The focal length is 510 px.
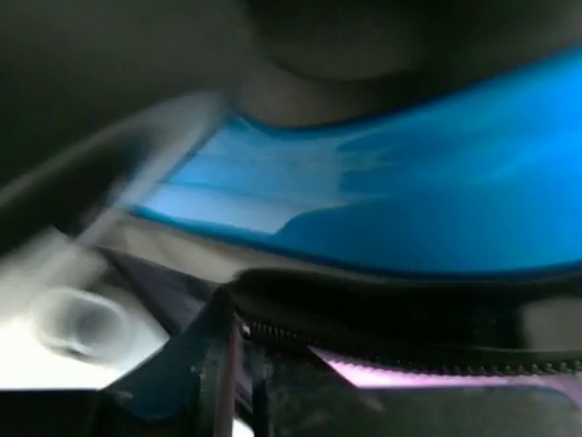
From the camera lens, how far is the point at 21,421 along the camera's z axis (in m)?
0.031

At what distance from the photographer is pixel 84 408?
0.035m

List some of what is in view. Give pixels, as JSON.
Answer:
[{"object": "blue shell", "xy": [460, 198]}]

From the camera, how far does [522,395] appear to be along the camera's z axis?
0.034 metres

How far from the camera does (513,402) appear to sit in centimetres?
3.4

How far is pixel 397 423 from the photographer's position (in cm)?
3.2

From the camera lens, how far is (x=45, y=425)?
0.101ft

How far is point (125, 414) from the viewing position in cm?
4.0
